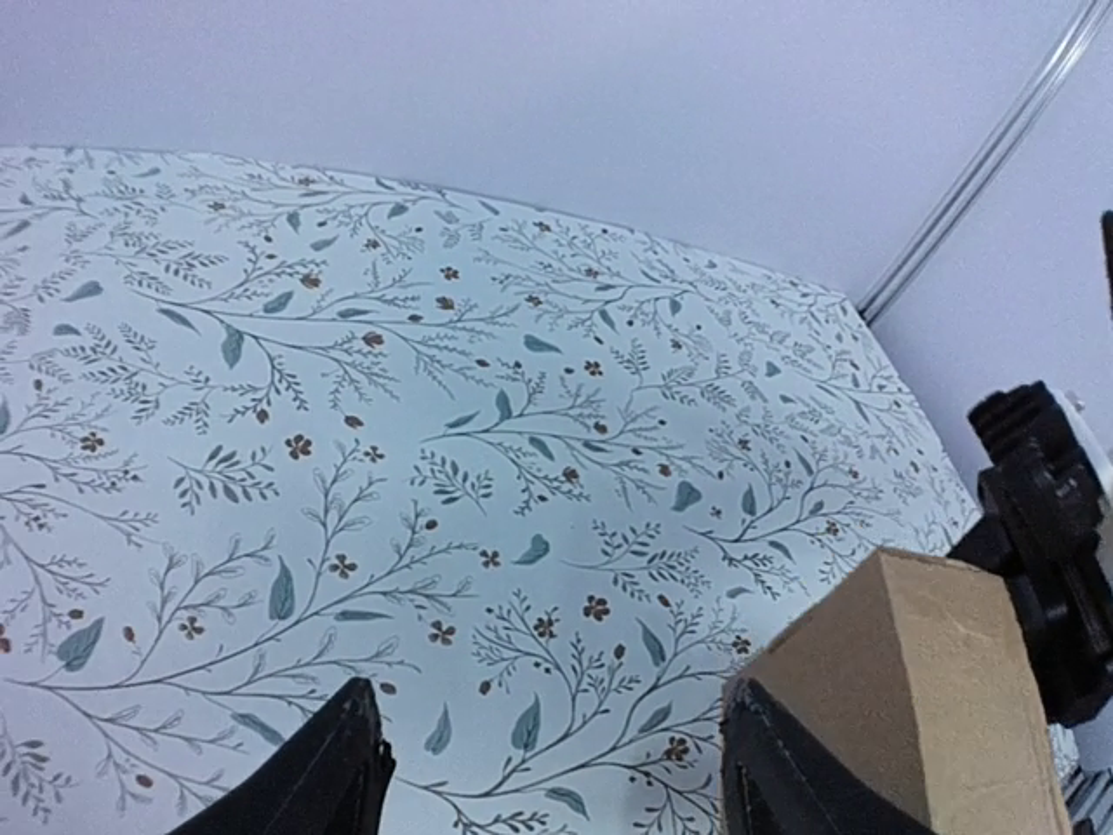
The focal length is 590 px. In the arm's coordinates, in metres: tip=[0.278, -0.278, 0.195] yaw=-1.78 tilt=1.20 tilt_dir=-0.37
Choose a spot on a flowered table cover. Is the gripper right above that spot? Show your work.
Flowered table cover: pixel (515, 465)
Spot straight below the gripper: (390, 788)
Offset right in the image ~ 0.053 m
Offset up in the image ~ 0.204 m
Image right, in the arm's axes = (cos(yaw), sin(yaw)) = (cos(-1.78), sin(-1.78)) = (-0.208, -0.978)
Image up, in the arm's axes = (-sin(yaw), cos(yaw)) = (0.978, -0.208)
Move = offset right * image right + offset up * image up = 0.053 * (-0.208, -0.978) + 0.204 * (0.978, -0.208) = (0.188, -0.094) m
New position = tip + move = (0.278, -0.278) + (0.188, -0.094) = (0.466, -0.372) m
Length of the move = sqrt(0.188**2 + (-0.094)**2) = 0.210 m
Lined up (within 0.02 m)? 0.210 >= 0.02, so no
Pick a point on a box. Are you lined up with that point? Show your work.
Box: pixel (901, 670)
Spot straight below the gripper: (390, 788)
Offset right in the image ~ 0.099 m
Offset up in the image ~ 0.012 m
Image right, in the arm's axes = (cos(yaw), sin(yaw)) = (cos(-1.78), sin(-1.78)) = (-0.208, -0.978)
Image up, in the arm's axes = (-sin(yaw), cos(yaw)) = (0.978, -0.208)
Move = offset right * image right + offset up * image up = 0.099 * (-0.208, -0.978) + 0.012 * (0.978, -0.208) = (-0.009, -0.099) m
New position = tip + move = (0.278, -0.278) + (-0.009, -0.099) = (0.269, -0.377) m
Length of the move = sqrt((-0.009)**2 + (-0.099)**2) = 0.099 m
Lined up (within 0.02 m)? 0.099 >= 0.02, so no
